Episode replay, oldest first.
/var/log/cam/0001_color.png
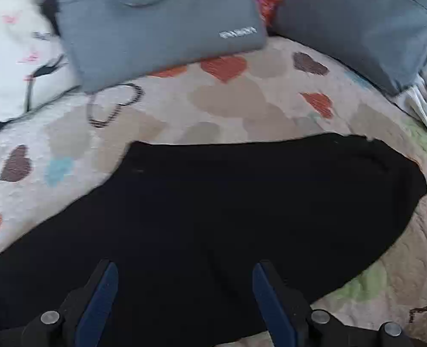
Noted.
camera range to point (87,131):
15.0 inches
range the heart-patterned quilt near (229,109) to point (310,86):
6.3 inches
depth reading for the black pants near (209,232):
9.9 inches
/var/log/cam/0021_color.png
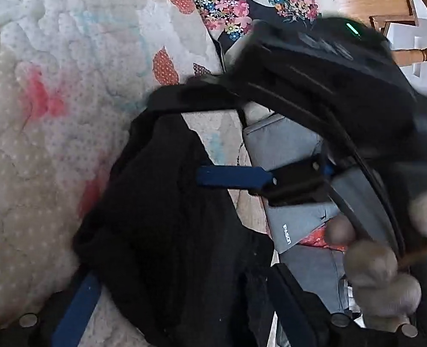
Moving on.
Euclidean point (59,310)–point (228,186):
6.0 inches
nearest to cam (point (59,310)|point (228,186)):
Point (59,310)
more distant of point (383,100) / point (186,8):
Point (186,8)
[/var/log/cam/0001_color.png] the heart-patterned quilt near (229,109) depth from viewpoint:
15.1 inches
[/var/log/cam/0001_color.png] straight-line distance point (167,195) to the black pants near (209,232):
2.5 inches
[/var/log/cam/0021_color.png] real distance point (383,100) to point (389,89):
0.3 inches
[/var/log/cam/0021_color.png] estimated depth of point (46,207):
3.5 inches
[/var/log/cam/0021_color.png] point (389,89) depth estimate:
3.9 inches
